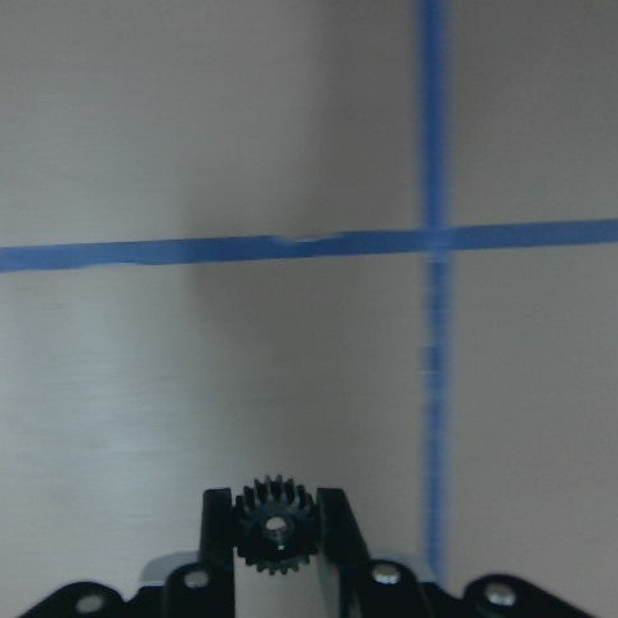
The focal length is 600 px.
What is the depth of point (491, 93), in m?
0.219
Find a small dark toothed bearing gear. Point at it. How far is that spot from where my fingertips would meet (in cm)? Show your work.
Where the fingertips would meet: at (273, 525), depth ≈ 16.0 cm
Small dark toothed bearing gear: at (273, 509), depth ≈ 14.8 cm
Forward = object depth − fingertip depth = 14.8 − 16.0 = -1.2 cm
Right of the fingertips ≈ -0.1 cm
Down from the fingertips ≈ -0.8 cm
Distance = √(forward² + right² + down²) = √((-1.2)² + (-0.1)² + (-0.8)²) = 1.4 cm
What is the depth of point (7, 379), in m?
0.251
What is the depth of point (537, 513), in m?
0.278
